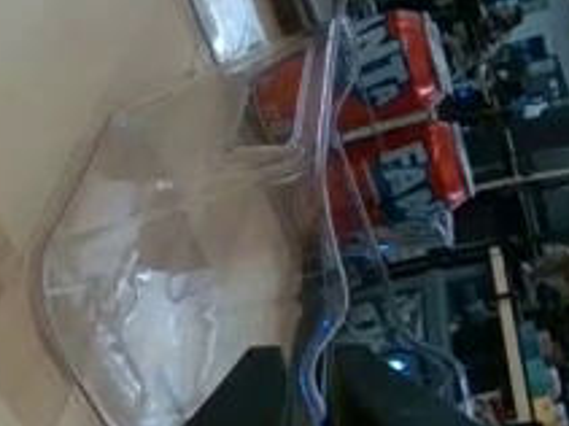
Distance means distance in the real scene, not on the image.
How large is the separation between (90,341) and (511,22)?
13.324 ft

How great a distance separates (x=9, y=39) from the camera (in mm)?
317

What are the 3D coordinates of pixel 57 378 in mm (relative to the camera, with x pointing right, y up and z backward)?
(-78, -57, -293)

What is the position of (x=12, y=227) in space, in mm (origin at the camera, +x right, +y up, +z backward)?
(-92, -5, -288)

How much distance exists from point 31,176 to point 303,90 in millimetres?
102

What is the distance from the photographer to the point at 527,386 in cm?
302.9

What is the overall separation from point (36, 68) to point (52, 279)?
0.09m

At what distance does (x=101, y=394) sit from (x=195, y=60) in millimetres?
261

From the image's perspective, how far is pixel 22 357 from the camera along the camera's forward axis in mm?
276

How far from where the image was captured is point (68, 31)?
0.37 meters

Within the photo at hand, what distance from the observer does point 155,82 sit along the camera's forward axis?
17.72 inches

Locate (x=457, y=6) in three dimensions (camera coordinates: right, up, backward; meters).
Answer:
(0.752, 0.912, -4.005)

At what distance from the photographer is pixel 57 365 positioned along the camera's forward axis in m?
0.29

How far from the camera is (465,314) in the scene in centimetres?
329.7

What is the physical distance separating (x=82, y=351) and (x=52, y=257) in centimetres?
3.6

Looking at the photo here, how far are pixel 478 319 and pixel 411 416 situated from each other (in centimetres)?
327.6

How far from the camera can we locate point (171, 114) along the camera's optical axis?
1.510 feet

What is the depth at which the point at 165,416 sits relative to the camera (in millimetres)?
364
